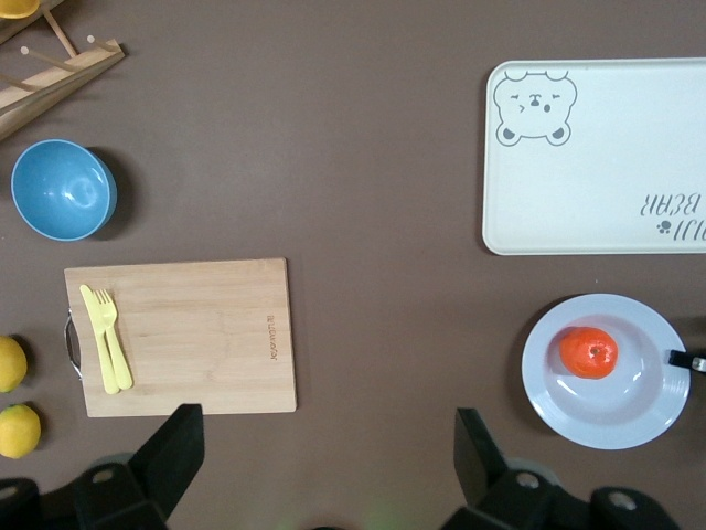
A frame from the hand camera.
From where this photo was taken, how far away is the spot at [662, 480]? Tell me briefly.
The spot at [662, 480] appears at a camera distance of 68.8 centimeters.
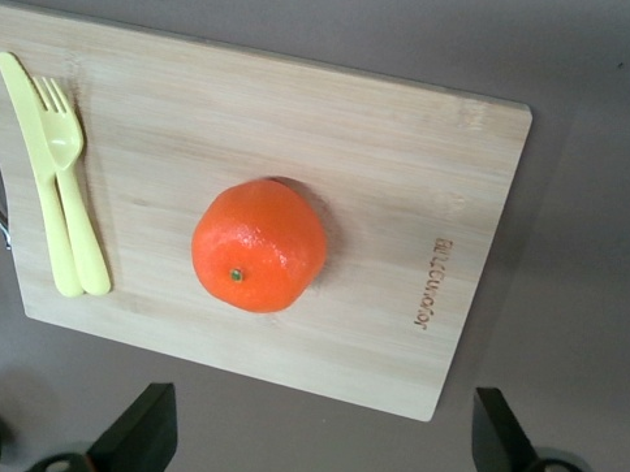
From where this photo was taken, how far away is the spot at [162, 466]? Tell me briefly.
The spot at [162, 466] appears at a camera distance of 14.6 centimeters.
